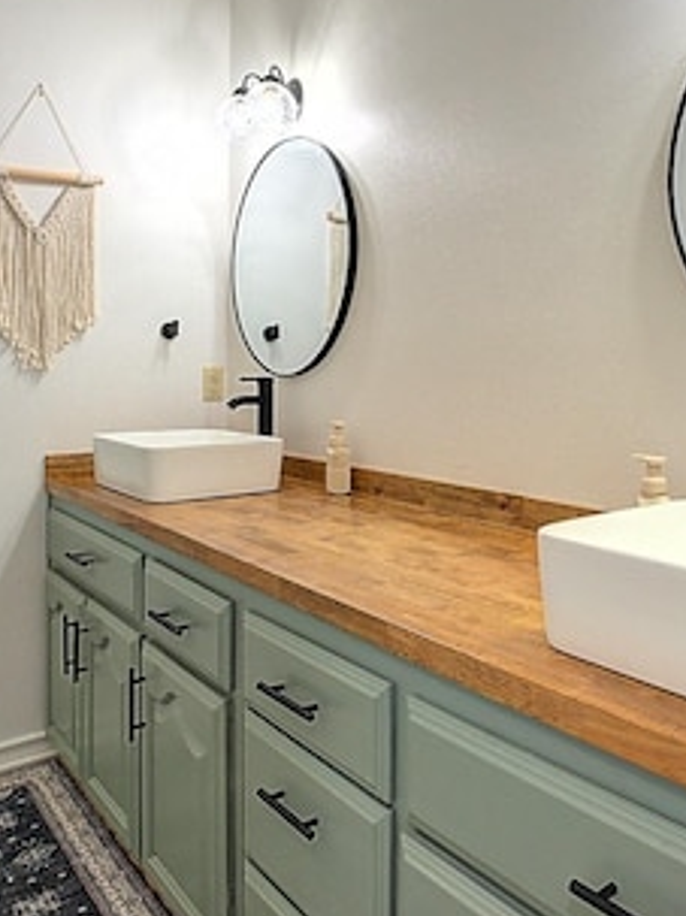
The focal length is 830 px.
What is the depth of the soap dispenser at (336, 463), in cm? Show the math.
Edge pixels: (338, 420), (338, 496)
Physical size ≈ 19.2 cm
Size in the image = 496 − 420 = 76 px
Distance = focal length × physical size ÷ size in the image = 830 × 19.2 ÷ 76 = 209.7 cm
